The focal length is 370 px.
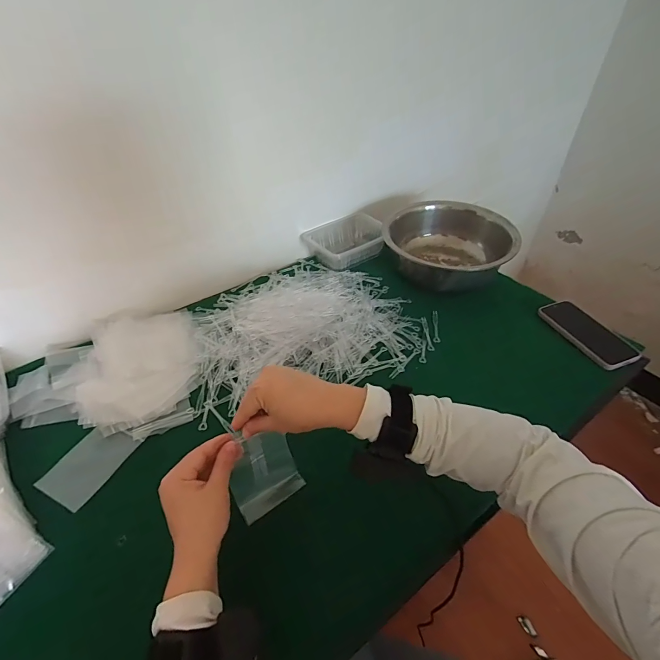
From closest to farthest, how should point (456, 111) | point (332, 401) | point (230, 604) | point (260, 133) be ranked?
point (332, 401), point (230, 604), point (260, 133), point (456, 111)

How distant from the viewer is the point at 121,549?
502mm

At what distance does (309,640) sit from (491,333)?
527mm

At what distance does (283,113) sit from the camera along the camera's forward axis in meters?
0.827

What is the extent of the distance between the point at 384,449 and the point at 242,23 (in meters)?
0.876

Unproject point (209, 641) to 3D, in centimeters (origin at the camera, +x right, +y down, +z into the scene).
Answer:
(-10.0, 25.8, 30.3)

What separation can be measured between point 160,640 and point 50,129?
0.910 m

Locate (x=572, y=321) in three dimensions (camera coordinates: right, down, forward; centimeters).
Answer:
(43.2, -1.5, 65.4)

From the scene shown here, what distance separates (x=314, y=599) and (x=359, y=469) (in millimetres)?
159

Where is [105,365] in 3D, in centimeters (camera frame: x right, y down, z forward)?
(-35.6, 5.6, 58.1)

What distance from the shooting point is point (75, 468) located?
19.20 inches

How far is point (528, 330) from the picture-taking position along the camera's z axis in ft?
2.116

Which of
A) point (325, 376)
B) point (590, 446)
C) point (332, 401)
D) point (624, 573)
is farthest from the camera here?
point (590, 446)

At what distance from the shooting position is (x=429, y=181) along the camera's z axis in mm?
1159

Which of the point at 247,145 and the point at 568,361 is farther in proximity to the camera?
the point at 247,145

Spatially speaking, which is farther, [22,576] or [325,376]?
[325,376]

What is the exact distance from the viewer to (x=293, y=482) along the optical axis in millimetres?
465

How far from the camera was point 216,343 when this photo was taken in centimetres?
63.1

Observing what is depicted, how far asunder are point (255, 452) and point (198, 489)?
0.082 metres

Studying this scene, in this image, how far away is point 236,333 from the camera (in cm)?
63.6

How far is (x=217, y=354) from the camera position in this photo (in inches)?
24.26

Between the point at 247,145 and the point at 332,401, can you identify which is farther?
the point at 247,145

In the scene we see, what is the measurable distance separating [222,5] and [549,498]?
3.267 ft
